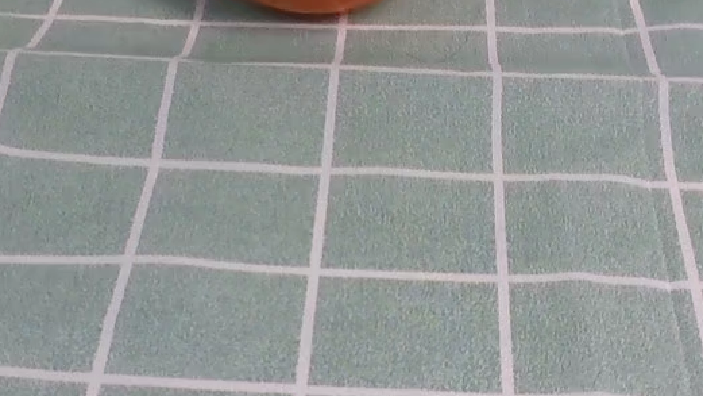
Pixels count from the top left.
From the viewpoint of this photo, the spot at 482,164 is 34.2 cm away.
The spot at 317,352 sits 28.8 cm from the camera.
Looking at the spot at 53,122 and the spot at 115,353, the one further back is the spot at 53,122.
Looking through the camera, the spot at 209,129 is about 35.3 cm away.
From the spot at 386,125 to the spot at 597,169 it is 6.1 cm.
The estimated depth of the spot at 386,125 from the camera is 35.5 cm.
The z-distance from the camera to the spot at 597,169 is 34.0 cm.
